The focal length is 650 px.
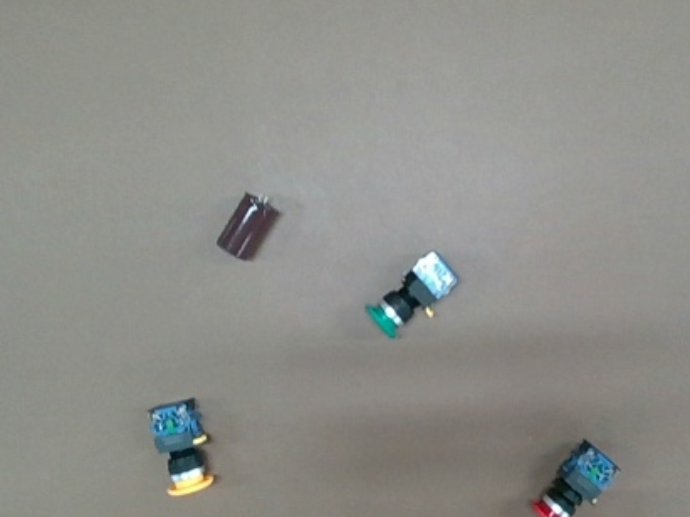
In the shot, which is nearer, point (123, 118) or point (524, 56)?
point (524, 56)

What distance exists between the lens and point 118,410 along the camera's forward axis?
1.964 ft

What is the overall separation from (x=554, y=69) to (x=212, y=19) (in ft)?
0.970

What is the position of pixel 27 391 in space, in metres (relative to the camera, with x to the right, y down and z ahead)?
(-0.282, 0.121, 0.607)

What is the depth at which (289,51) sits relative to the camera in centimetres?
57.7

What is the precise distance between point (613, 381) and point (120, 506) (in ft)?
1.511

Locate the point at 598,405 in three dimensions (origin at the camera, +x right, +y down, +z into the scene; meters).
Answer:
(0.226, 0.131, 0.551)

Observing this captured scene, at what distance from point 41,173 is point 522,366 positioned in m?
0.454

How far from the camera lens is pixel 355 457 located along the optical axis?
576mm

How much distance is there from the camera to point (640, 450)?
54.7cm

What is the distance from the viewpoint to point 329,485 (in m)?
0.579

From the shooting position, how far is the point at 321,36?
0.574 m

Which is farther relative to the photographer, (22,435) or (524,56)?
(22,435)

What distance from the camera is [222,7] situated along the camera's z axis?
0.583m

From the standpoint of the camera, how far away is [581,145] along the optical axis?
551 mm

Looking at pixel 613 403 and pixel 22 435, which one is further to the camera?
pixel 22 435

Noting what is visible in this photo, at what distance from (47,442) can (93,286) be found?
14.9 centimetres

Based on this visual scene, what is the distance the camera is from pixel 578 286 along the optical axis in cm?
55.2

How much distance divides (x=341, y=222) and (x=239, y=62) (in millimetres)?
161

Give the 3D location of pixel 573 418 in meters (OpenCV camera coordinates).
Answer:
(0.204, 0.143, 0.554)

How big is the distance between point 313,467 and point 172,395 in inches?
5.57
